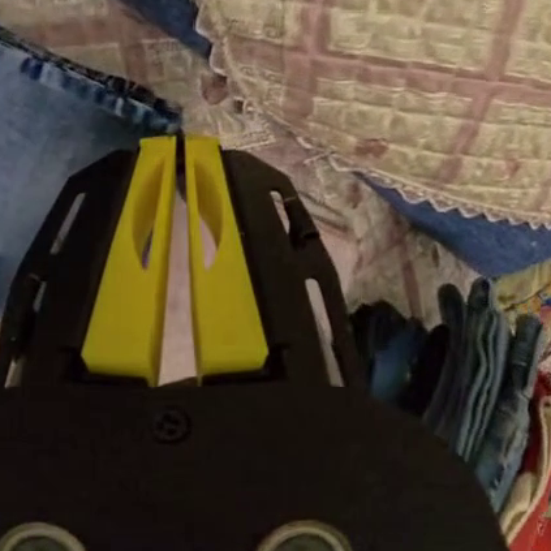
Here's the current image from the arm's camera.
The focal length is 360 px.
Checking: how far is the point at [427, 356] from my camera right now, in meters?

Roughly 0.372 m from the viewpoint.

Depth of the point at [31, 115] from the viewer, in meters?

It's roughly 0.199 m from the lens.

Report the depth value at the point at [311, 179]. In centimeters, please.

Roughly 38.3 cm.

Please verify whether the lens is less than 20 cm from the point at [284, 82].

no

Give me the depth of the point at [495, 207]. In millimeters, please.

About 360 mm from the camera.

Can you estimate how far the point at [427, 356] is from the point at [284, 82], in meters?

Around 0.298 m.

